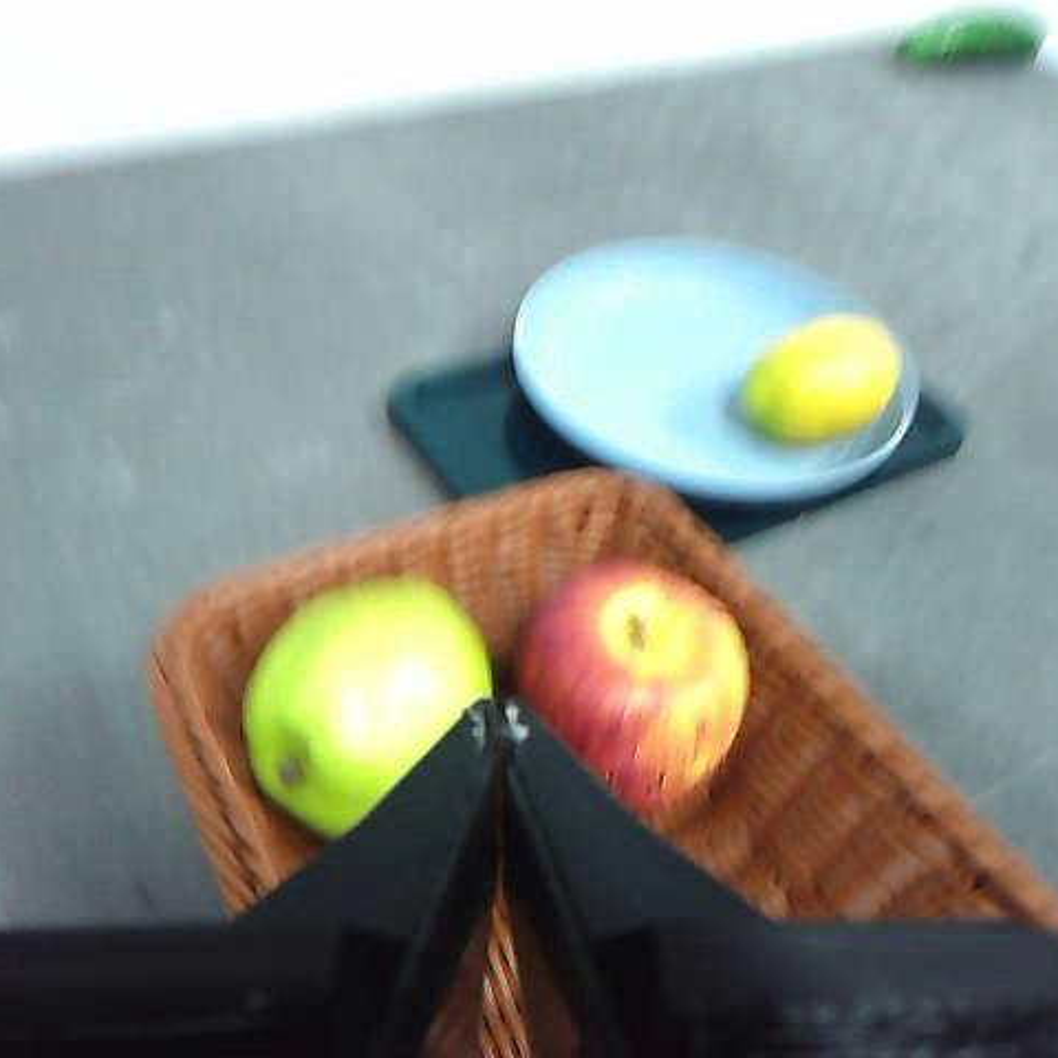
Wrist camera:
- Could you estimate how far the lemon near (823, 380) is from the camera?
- It's about 46.7 cm away.
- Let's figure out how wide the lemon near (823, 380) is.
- Probably around 7.6 cm.
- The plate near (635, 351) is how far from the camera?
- The depth is 55.6 cm.
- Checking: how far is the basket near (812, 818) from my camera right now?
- 31.5 cm.
